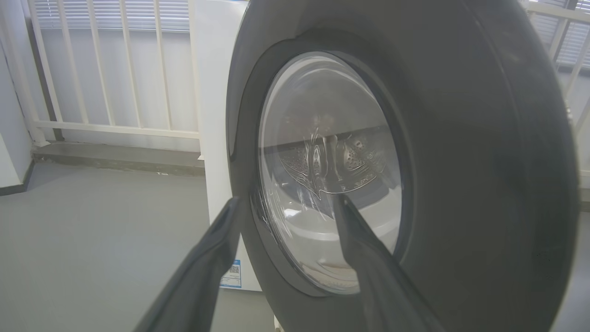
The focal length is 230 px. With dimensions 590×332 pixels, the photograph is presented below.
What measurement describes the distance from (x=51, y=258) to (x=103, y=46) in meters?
1.177

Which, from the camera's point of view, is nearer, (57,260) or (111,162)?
(57,260)

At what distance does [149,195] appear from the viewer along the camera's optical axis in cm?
116.7

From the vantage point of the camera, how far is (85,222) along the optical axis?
0.932 m

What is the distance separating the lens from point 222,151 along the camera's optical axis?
489mm

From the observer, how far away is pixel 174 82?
132.5 centimetres

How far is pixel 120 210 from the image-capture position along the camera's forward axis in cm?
102.4

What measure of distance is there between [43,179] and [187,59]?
108.5 centimetres

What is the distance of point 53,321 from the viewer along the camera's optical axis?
542mm

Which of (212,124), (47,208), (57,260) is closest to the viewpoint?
(212,124)

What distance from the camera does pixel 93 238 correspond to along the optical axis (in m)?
0.843

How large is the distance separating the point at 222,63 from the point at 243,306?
622 millimetres

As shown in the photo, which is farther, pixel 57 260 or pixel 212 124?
pixel 57 260

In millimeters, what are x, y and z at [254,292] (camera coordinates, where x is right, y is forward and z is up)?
(-123, 677, -349)

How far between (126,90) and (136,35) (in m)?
0.325

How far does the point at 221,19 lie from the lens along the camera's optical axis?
40.2 cm

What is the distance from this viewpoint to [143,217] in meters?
0.996

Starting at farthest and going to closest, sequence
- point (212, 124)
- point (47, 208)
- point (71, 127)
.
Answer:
point (71, 127) → point (47, 208) → point (212, 124)

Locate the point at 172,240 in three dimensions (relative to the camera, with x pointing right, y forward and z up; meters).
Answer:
(-0.478, 0.873, -0.247)

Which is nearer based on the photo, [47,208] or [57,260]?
[57,260]

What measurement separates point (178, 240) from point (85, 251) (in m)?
0.313

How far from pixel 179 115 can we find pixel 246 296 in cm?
119.8

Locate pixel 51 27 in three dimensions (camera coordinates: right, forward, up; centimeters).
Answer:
(-140.5, 119.5, 85.9)
